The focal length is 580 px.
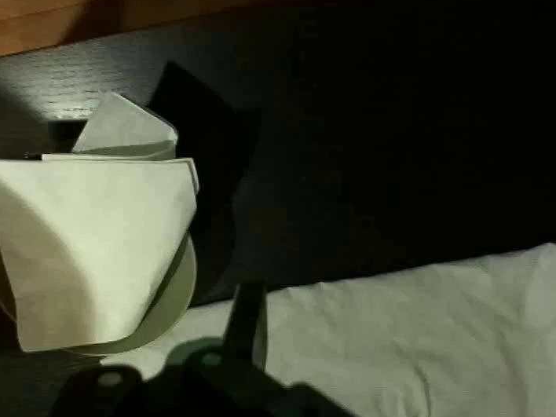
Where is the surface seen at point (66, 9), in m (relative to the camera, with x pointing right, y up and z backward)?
(-0.428, 0.403, -1.222)

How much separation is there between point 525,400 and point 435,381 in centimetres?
9.5

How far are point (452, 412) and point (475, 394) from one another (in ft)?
0.097

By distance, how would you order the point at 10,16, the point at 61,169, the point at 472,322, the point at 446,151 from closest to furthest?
the point at 61,169 < the point at 446,151 < the point at 472,322 < the point at 10,16

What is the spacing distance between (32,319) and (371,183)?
1.005 feet

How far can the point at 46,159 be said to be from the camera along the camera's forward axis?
1.370 feet

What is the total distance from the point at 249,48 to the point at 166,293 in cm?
21.6

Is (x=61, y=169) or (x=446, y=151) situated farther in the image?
(x=446, y=151)

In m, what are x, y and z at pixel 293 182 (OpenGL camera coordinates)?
(0.014, 0.023, -0.513)

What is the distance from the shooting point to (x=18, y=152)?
20.14 inches

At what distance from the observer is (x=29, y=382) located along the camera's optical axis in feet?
1.876

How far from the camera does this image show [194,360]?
116mm

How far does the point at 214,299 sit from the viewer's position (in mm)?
544

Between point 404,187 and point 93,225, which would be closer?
point 93,225

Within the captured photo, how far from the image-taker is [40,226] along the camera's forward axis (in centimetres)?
44.8

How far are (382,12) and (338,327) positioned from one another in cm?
28.3

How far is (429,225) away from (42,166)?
12.74 inches

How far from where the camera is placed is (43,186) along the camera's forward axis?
0.429 m

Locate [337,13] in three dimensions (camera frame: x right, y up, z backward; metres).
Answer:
(0.049, 0.159, -0.476)

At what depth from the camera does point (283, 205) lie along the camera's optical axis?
0.518 meters

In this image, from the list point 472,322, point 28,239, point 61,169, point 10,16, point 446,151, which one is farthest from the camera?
point 10,16

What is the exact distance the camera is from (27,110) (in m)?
0.502

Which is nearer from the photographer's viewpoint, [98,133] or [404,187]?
[98,133]
